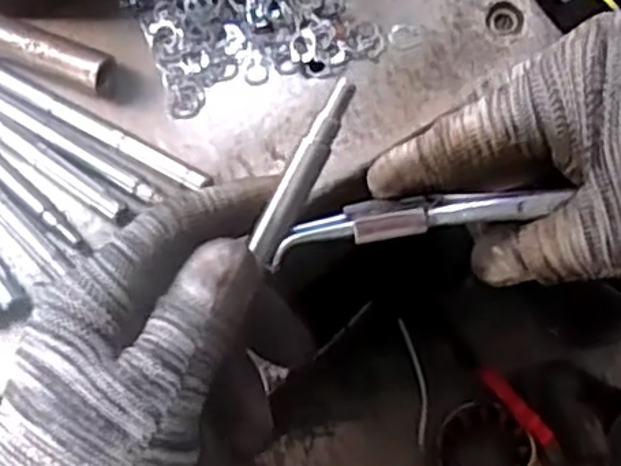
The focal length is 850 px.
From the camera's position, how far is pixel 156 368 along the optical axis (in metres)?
0.260

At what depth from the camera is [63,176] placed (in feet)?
1.335

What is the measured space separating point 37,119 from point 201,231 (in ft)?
0.555

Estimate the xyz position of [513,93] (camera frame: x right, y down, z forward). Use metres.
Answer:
(0.066, -0.045, 0.275)

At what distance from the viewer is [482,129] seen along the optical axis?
0.921 feet

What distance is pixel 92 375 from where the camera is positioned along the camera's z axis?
10.05 inches

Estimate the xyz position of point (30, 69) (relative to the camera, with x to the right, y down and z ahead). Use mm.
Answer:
(-137, -80, 419)

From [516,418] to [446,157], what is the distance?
0.539m

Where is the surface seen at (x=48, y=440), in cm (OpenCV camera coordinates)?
(-7.8, 6.2, 25.1)

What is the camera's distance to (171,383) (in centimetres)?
25.9

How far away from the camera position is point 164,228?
0.283 m

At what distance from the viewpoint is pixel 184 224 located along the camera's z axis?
28.5 cm

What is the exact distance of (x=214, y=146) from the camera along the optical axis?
421 mm

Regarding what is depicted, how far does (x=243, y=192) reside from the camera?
0.295 metres
